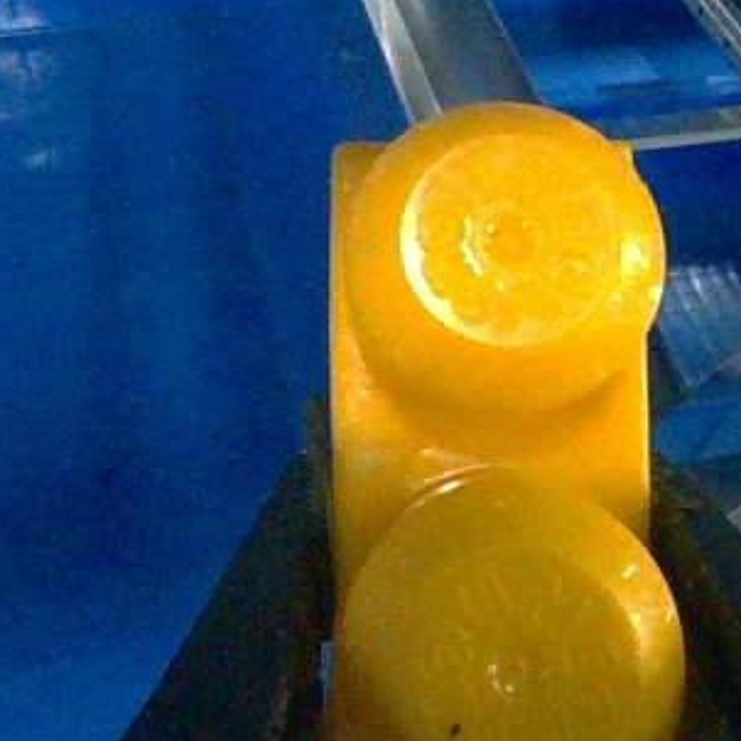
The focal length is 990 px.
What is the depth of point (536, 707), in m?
0.07
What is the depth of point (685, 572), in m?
0.08
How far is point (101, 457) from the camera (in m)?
0.35
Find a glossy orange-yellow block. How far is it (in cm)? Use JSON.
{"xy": [504, 700], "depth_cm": 7.3}
